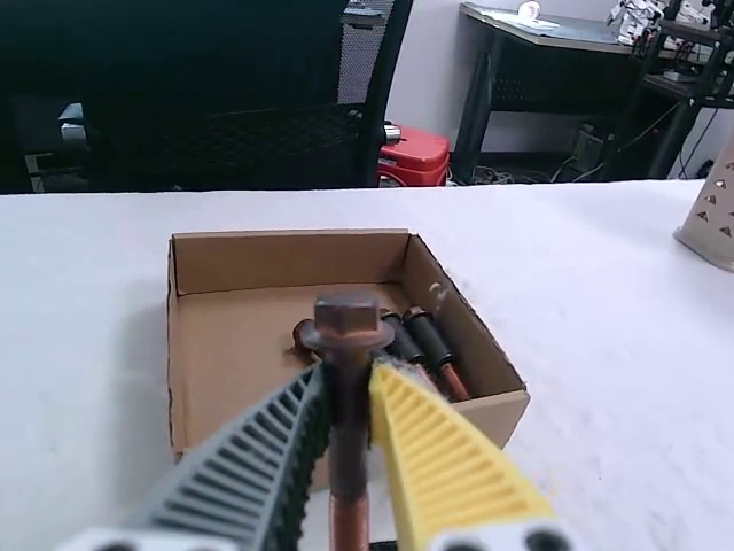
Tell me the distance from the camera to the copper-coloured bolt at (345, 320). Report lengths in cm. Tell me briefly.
11.9 centimeters.
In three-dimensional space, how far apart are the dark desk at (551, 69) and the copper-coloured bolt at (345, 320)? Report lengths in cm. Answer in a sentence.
I get 187.7 centimeters.
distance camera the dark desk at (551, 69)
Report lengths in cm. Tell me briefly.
Approximately 174.7 centimeters.
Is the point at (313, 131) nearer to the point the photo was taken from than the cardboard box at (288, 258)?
Nope
